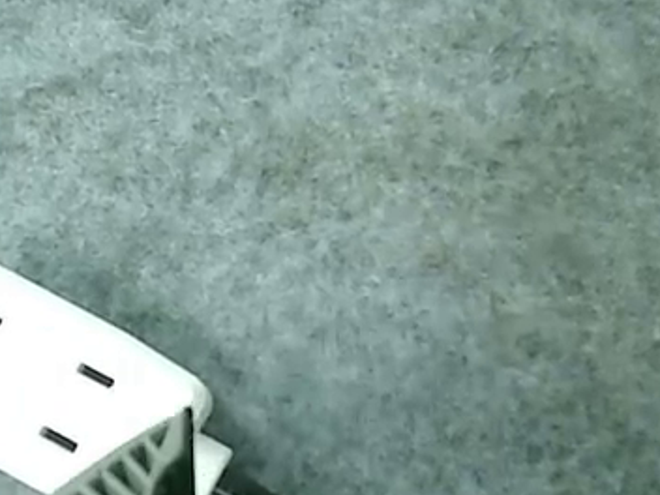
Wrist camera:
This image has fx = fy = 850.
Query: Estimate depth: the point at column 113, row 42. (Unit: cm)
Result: The point at column 113, row 42 sits about 14.3 cm away.
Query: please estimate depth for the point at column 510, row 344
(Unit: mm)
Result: 138 mm, roughly.
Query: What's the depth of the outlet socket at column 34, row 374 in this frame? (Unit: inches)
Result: Estimated at 4.6 in.
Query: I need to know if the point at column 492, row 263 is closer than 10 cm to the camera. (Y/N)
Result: N.
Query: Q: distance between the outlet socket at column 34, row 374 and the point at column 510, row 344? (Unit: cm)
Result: Somewhere around 7.3 cm.
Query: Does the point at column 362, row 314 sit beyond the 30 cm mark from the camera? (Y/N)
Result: N.
